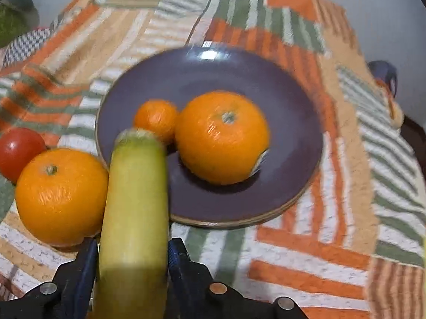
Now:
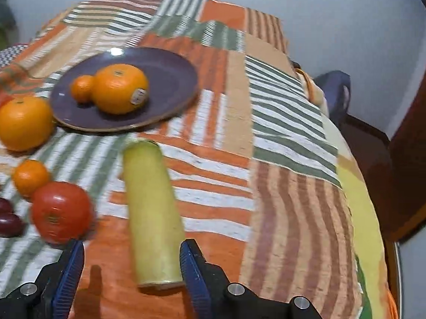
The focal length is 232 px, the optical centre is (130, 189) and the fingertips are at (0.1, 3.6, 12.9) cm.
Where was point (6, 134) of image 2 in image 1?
[36, 220]
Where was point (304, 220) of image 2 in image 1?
out of view
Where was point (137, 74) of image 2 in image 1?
[258, 122]
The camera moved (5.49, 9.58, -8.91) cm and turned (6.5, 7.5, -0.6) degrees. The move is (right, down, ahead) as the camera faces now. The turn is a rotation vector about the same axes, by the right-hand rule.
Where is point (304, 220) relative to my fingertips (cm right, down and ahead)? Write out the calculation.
Match in image 1: out of view, so can't triangulate
Estimated depth: about 15.5 cm
Right of the camera: about 14.9 cm
Down from the camera: about 2.6 cm
From the fingertips = (right, down, depth) - fingertips = (14.9, 2.6, 15.5) - (0.1, 3.6, 12.9) = (14.8, -1.0, 2.6) cm
If I closed now, would that point be between the fingertips? no
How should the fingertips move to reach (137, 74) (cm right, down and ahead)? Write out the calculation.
Match in image 1: (258, 122)
Lens distortion: too large to triangulate
Estimated depth: about 22.5 cm
Right of the camera: about 0.7 cm
Down from the camera: about -12.2 cm
From the fingertips = (right, down, depth) - fingertips = (0.7, -12.2, 22.5) - (0.1, 3.6, 12.9) = (0.6, -15.8, 9.6) cm
If I closed now, would that point be between the fingertips? no
